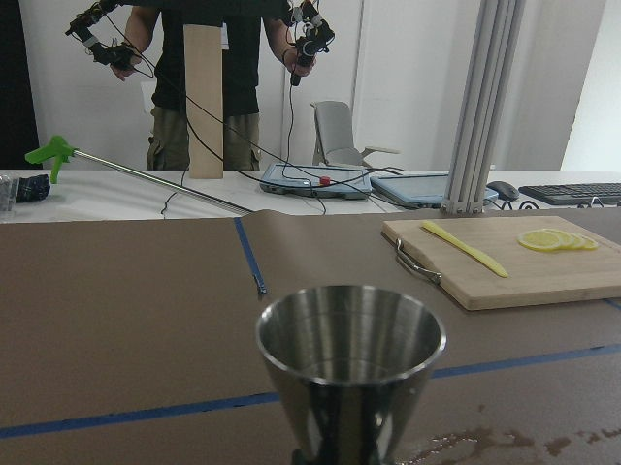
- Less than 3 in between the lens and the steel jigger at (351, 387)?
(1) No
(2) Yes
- 1
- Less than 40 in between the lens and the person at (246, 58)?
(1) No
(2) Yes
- 1
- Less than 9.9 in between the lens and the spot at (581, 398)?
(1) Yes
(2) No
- 2
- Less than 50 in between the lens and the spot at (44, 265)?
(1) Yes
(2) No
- 1
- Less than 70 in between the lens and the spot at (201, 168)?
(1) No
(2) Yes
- 2
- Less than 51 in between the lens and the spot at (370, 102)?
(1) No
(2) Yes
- 1
